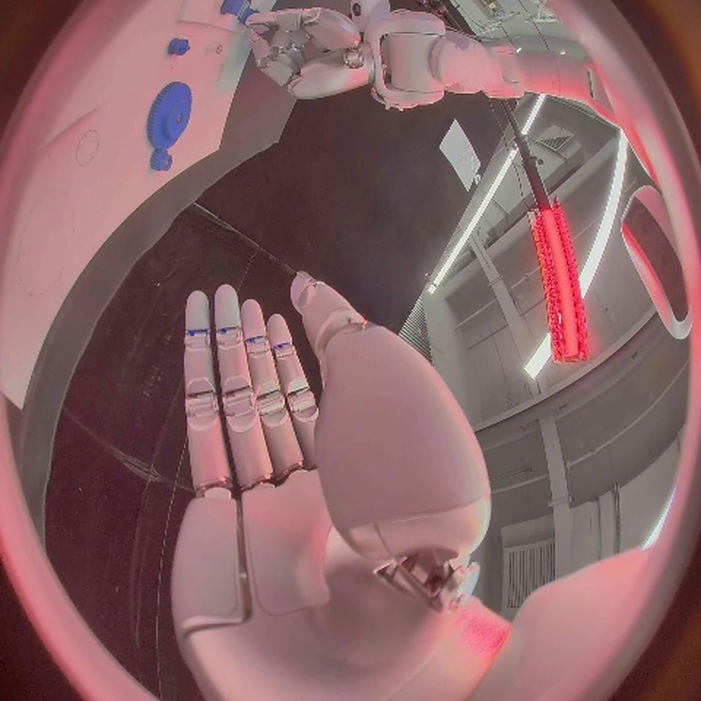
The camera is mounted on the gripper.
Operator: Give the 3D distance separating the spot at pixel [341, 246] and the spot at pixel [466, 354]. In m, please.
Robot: 2.43 m
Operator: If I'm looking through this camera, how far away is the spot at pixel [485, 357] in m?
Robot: 2.27 m
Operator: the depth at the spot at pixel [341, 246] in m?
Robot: 0.93 m
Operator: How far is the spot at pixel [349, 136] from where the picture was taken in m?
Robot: 0.71 m
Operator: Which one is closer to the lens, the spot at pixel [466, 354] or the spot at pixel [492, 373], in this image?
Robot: the spot at pixel [492, 373]
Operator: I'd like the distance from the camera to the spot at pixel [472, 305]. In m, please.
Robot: 2.44 m
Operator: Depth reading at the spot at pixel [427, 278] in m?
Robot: 1.13 m
